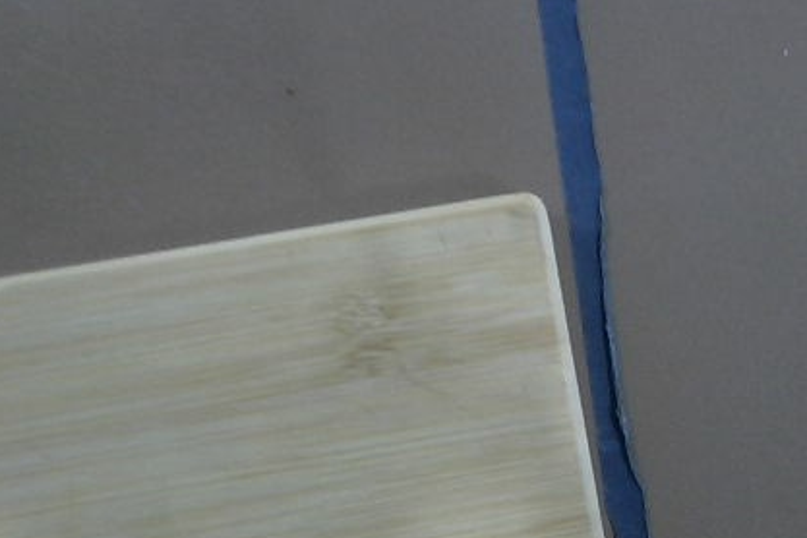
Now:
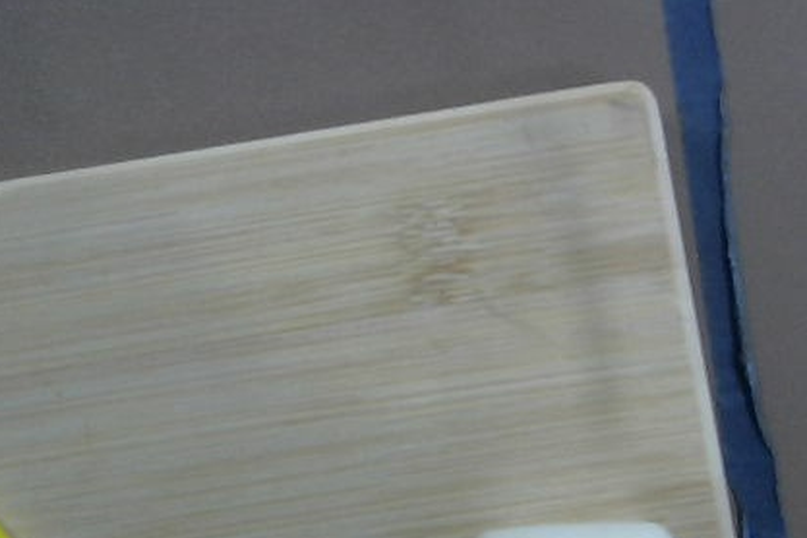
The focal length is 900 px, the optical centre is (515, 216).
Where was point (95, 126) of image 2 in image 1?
[75, 226]
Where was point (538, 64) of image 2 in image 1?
[451, 173]
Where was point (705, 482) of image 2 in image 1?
[584, 516]
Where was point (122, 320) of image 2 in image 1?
[102, 393]
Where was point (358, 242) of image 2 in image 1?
[302, 326]
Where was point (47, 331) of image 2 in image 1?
[37, 404]
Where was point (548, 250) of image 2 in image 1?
[458, 330]
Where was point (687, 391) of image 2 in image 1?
[570, 443]
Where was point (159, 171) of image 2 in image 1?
[134, 268]
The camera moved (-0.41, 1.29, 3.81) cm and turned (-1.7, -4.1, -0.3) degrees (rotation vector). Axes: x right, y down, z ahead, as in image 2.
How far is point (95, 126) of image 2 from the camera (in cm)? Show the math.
Same point in image 1: (75, 226)
Lens distortion: small
Without the rotation = (75, 226) rotated by (1.7, 4.1, 0.3) degrees = (152, 197)
Disparity in y = 197 - 126 = 71 px
Pixels from centre = 197 - 216 = -19 px
Depth = (focal length * move down - pixels from centre * move ahead) / disparity = (900 * 1.29 - (-19) * 3.81) / 71 = (1161 - (-72.39)) / 71 = 1233.39 / 71 = 17.4 cm
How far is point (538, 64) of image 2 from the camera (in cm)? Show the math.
Same point in image 1: (451, 173)
Lens distortion: small
Without the rotation = (451, 173) rotated by (1.7, 4.1, 0.3) degrees = (516, 146)
Disparity in y = 146 - 64 = 82 px
Pixels from centre = 146 - 216 = -70 px
Depth = (focal length * move down - pixels from centre * move ahead) / disparity = (900 * 1.29 - (-70) * 3.81) / 82 = (1161 - (-266.7)) / 82 = 1427.7 / 82 = 17.4 cm
